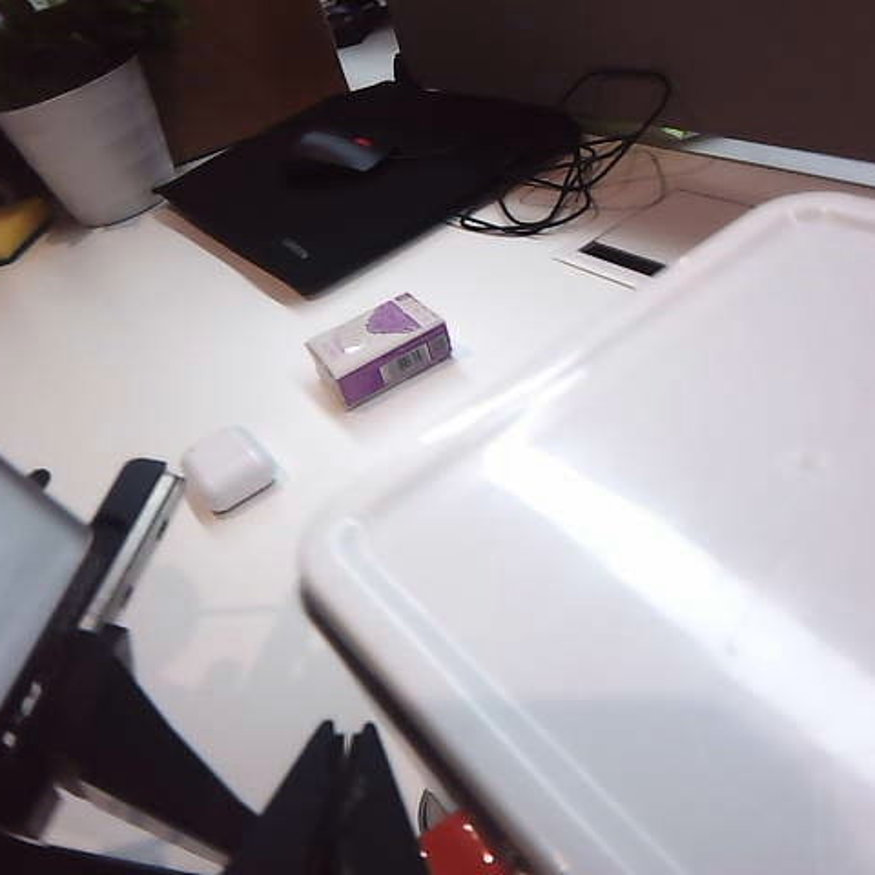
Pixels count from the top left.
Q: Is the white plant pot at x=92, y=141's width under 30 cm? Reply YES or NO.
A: YES.
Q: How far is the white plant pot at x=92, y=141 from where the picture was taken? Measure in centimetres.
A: 84.1 cm.
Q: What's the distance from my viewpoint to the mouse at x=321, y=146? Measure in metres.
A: 0.735 m.
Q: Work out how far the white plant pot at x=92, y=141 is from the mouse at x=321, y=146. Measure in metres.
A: 0.270 m.
